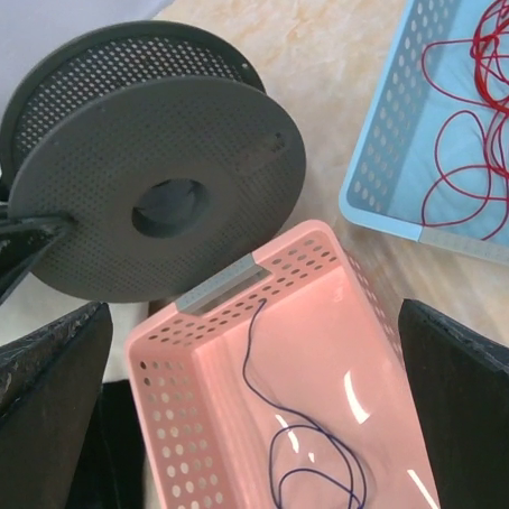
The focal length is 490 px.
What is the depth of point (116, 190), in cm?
29.5
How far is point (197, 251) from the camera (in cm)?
37.2
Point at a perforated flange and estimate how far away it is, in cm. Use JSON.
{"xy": [129, 54], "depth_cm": 29.2}
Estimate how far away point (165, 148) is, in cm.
28.6
